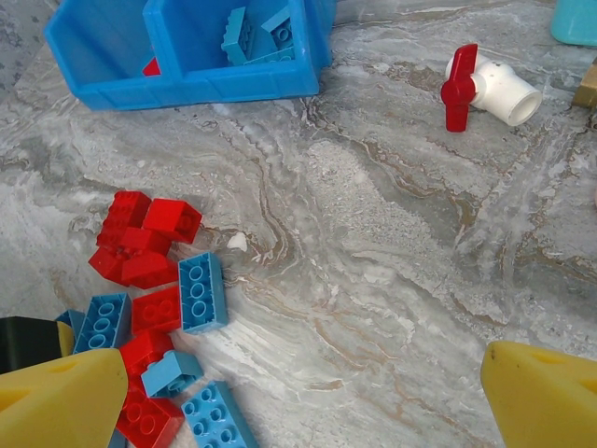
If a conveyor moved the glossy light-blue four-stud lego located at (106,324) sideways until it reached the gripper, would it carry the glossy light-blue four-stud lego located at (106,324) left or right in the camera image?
Right
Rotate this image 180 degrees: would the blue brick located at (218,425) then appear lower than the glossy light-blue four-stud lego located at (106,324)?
No
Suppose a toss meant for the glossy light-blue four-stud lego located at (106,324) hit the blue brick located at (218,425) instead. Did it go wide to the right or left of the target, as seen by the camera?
Right
